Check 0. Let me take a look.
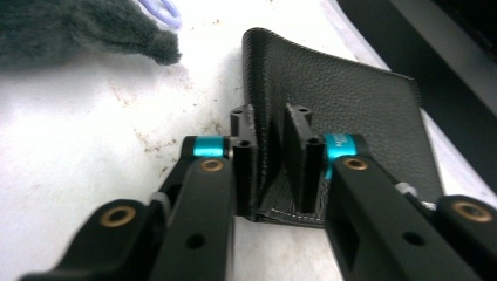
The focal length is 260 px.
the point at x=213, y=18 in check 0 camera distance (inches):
6.2
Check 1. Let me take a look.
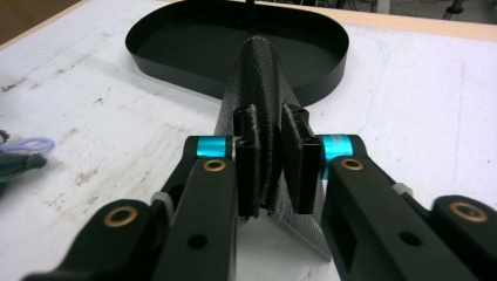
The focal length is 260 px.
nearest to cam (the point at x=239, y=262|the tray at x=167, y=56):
point at x=239, y=262
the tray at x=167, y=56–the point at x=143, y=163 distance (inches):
6.9
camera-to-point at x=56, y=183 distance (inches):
9.5
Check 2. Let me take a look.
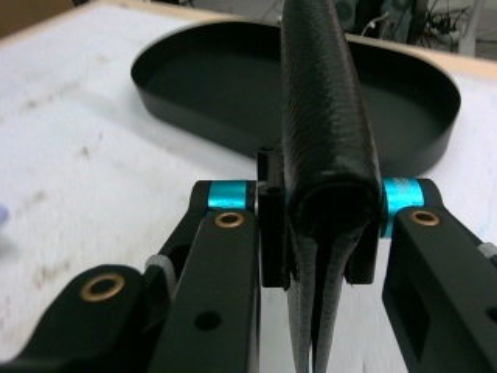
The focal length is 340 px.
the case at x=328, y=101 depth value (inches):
2.8
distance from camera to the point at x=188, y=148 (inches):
10.9
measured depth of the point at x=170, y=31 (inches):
17.8
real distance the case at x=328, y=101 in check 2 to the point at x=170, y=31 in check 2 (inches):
17.3
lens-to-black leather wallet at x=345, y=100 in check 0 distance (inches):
5.1
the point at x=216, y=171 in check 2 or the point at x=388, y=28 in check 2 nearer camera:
point at x=216, y=171 in check 2
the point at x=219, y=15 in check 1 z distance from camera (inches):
15.0
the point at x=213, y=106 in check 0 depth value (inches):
5.0
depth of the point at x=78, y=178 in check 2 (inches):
10.8
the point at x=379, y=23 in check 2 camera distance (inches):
56.3
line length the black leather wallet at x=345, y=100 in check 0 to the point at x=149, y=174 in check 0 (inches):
3.9
